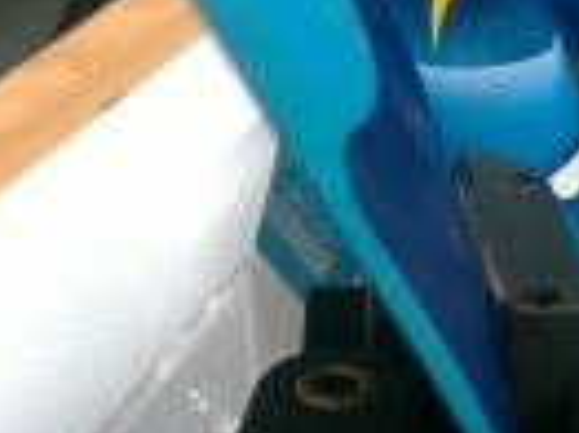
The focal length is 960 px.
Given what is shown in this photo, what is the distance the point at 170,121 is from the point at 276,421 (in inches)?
15.98

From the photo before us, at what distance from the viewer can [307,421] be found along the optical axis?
0.072m

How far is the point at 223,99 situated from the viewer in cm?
48.3

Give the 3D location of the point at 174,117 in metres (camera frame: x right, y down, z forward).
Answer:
(-0.055, -0.048, 0.471)

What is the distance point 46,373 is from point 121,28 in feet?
0.856

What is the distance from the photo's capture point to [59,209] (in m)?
0.423

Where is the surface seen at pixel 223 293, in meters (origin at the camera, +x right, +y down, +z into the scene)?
(-0.026, 0.031, 0.386)

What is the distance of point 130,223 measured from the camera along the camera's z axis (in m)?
0.416

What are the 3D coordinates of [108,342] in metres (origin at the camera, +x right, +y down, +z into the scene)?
(-0.067, 0.047, 0.367)

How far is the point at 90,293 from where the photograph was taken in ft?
1.267

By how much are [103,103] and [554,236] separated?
0.431 meters

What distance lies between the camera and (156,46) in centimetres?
54.3

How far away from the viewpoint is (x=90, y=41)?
548 mm

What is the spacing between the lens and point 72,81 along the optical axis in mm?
519

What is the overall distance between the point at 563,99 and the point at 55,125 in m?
0.400

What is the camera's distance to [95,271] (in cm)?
39.4
